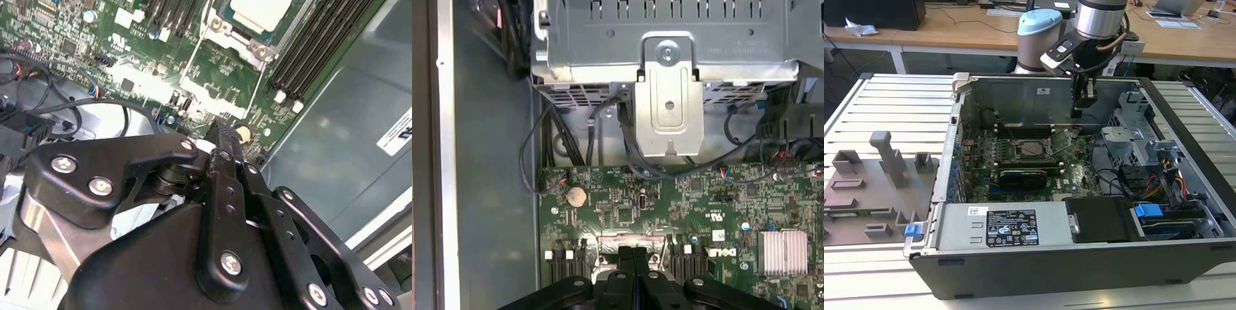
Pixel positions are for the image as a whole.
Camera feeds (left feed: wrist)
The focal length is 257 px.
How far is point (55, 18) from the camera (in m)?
0.215
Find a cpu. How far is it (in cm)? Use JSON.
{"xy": [261, 11], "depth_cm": 20.5}
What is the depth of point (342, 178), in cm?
17.5
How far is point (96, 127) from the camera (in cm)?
28.2
